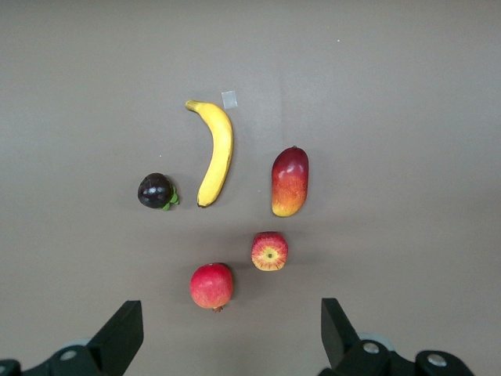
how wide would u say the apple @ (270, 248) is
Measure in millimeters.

about 61 millimeters

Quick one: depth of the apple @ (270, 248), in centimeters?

about 51.3 centimeters

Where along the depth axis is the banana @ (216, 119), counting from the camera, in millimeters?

about 516 millimeters

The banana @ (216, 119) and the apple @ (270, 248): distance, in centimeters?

about 23.7 centimeters

